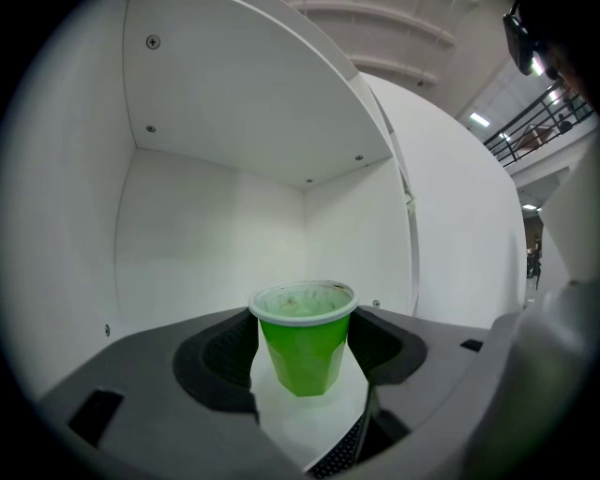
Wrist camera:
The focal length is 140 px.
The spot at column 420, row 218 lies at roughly 17 inches from the camera.
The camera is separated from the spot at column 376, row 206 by 10 inches.
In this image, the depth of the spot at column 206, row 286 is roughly 8 inches.
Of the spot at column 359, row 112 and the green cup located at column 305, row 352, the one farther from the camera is the spot at column 359, row 112.
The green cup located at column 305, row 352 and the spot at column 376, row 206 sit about 10 inches from each other.
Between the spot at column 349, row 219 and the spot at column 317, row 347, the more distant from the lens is the spot at column 349, row 219.
